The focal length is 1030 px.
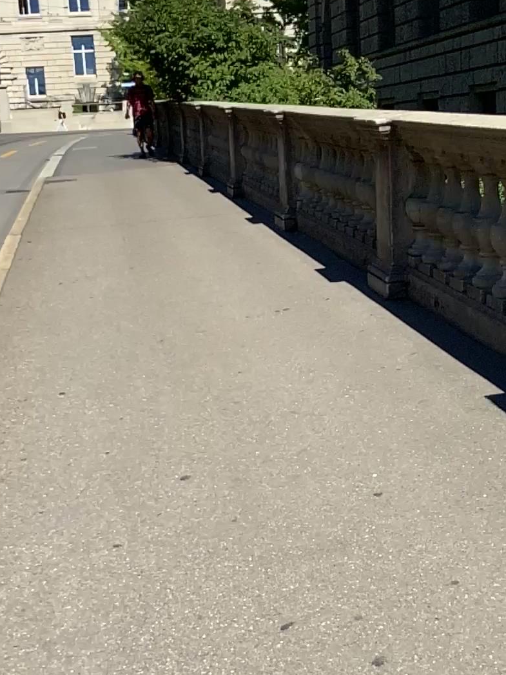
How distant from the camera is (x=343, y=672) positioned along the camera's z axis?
243cm

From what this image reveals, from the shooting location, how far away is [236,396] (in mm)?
4567

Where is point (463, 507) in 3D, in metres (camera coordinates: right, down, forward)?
(0.66, 0.53, 3.24)

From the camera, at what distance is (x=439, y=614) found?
2.64 meters

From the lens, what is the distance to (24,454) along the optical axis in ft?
13.3

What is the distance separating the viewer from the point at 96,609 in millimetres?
2821

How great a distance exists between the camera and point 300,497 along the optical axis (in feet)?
11.4

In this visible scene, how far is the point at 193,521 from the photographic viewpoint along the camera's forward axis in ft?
11.0

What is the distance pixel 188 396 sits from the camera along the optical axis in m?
4.61

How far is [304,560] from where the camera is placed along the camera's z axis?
3013 mm
